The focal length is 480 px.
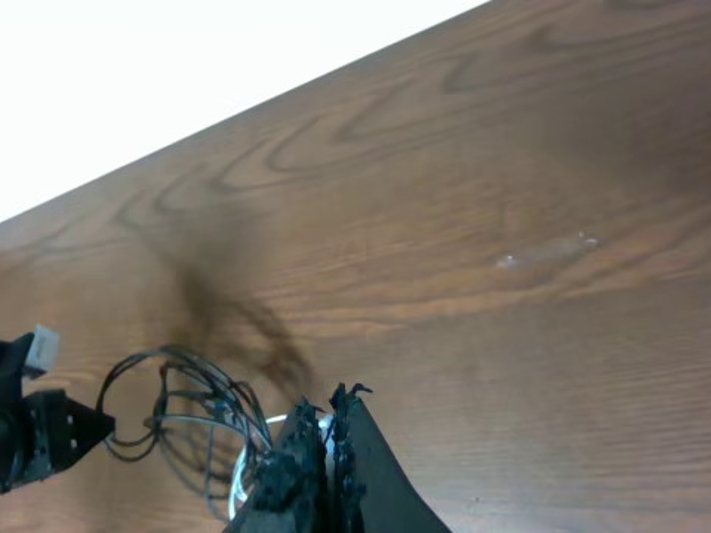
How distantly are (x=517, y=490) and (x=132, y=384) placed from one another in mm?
478

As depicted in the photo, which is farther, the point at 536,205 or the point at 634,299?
the point at 536,205

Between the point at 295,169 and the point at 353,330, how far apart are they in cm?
22.5

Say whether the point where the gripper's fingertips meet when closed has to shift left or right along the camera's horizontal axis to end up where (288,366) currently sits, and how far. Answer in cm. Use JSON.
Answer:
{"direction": "left", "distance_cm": 6.6}

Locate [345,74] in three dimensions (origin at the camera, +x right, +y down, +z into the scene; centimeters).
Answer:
(-1.3, -24.4, 61.2)

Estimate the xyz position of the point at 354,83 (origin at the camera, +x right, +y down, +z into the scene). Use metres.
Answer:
(-0.002, -0.229, 0.601)

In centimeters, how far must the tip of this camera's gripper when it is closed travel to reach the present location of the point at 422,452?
37.6

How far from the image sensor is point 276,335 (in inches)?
21.30

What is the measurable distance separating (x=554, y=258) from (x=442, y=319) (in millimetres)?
113

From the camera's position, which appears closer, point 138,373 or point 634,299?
point 634,299

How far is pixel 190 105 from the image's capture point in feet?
2.15

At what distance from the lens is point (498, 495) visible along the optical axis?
405mm

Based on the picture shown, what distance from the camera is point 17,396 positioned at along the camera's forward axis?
0.38m

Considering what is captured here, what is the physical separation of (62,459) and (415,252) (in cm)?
36.9

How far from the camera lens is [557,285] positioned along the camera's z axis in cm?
43.4

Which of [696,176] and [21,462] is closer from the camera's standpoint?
[21,462]

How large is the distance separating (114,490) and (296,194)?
1.426 ft

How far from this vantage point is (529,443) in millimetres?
407

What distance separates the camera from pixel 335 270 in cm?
53.4

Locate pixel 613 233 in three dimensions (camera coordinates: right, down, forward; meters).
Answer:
(0.219, -0.028, 0.428)

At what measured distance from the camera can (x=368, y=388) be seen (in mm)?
478

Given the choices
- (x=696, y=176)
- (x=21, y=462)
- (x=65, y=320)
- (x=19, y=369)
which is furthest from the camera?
(x=65, y=320)

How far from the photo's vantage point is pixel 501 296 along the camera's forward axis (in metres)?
0.45

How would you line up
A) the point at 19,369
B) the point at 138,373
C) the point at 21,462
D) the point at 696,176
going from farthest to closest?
the point at 138,373
the point at 696,176
the point at 19,369
the point at 21,462

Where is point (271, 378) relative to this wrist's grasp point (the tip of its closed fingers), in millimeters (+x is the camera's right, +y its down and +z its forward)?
(-85, 89, 433)

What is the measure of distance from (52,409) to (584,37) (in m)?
0.60

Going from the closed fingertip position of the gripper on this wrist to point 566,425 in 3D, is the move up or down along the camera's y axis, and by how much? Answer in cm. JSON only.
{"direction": "down", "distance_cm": 9.3}
